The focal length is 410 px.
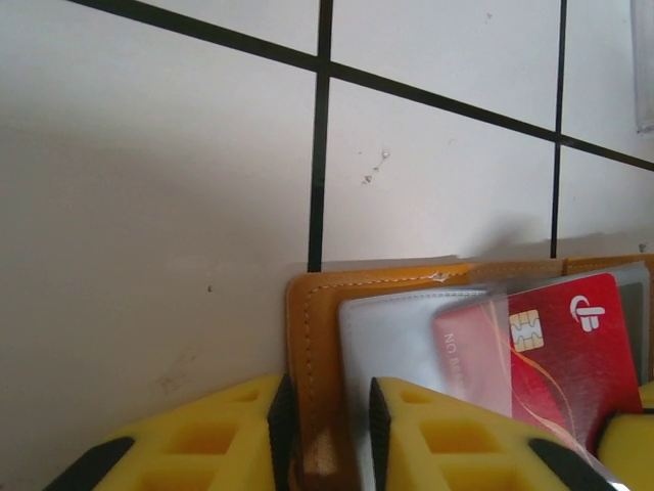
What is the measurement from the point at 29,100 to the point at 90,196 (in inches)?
0.73

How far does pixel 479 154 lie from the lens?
12.7 centimetres

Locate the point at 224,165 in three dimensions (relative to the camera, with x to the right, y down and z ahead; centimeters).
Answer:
(-2.2, -1.8, 8.7)

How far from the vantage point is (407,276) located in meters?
0.107

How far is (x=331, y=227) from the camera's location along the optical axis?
0.100m

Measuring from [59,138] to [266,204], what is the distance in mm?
41

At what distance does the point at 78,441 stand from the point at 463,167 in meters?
0.118

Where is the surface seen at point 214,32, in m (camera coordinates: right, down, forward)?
(-0.024, -0.046, 0.085)

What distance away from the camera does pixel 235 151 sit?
88mm

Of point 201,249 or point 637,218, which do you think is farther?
point 637,218

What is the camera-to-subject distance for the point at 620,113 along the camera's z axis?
0.560ft

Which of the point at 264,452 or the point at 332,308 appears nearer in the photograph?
the point at 264,452

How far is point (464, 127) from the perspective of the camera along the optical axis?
123mm

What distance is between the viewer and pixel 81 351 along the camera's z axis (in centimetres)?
7.4

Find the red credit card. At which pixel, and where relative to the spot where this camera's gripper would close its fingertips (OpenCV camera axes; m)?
(572, 349), offset (0.071, -0.005, 0.023)

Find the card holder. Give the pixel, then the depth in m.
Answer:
(308,327), 0.092 m

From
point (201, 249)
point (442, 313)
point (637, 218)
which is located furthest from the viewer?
point (637, 218)

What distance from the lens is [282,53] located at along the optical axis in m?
0.093

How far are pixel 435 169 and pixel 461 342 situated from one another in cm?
4.9
